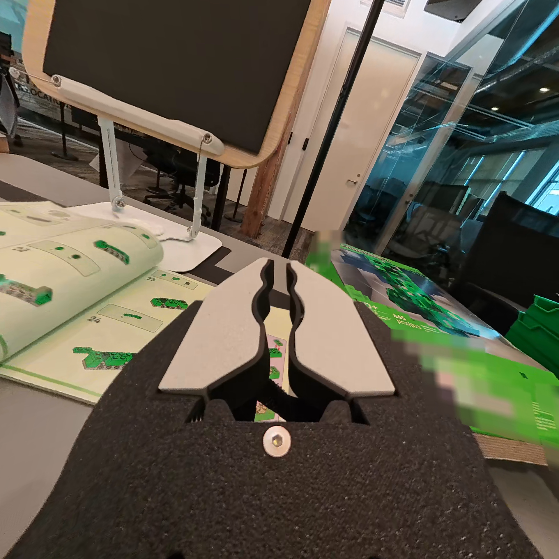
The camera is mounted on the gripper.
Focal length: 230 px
Operator: Point 470,168 and point 364,192: which one is nearer to the camera?
Robot: point 364,192
Operator: depth of point 130,241
Robot: 0.255m
Operator: Roughly how far is point 364,192 from point 323,197 in the actual scene?
Robot: 0.595m
Operator: I'd like the distance from the camera to point 323,197.
Robot: 3.575m
